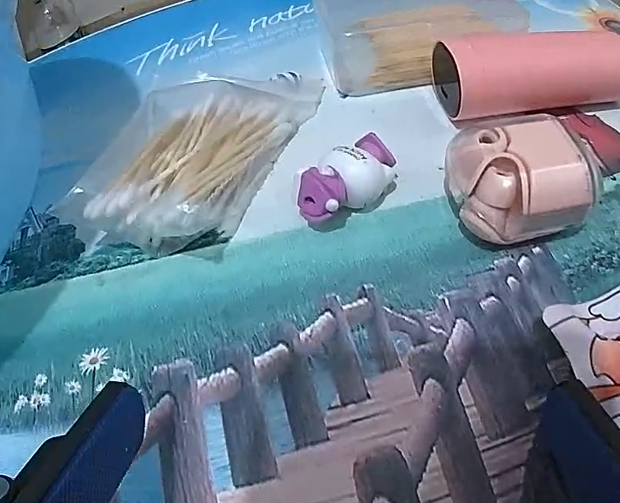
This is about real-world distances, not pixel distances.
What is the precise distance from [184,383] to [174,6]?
0.903 ft

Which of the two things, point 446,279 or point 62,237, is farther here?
point 62,237

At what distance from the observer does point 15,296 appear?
160mm

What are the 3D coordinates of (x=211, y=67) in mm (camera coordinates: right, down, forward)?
(-52, -95, 232)

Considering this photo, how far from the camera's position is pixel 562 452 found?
0.089 m

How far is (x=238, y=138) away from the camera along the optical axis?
0.568 ft

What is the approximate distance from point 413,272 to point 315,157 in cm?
6.2

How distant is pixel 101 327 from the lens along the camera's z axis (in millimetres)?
146

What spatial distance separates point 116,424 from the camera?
0.306ft

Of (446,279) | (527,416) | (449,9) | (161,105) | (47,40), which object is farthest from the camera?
(47,40)

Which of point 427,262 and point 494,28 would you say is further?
point 494,28

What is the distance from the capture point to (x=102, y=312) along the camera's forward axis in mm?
150

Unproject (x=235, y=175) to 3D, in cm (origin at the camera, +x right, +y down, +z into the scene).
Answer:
(-2.6, -2.6, 16.4)

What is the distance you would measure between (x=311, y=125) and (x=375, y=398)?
11.5 cm

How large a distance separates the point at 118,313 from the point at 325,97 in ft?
0.406

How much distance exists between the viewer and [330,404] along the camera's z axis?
12.1cm

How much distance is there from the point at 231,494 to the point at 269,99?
15.0 centimetres

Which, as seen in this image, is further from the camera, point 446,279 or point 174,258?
point 174,258

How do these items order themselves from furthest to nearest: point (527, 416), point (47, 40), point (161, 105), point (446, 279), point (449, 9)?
1. point (47, 40)
2. point (449, 9)
3. point (161, 105)
4. point (446, 279)
5. point (527, 416)

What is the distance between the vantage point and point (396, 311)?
0.135m

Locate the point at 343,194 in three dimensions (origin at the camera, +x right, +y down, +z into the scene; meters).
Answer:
(0.010, -0.018, 0.148)

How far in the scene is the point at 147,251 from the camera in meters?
0.163

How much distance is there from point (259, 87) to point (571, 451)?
0.188m
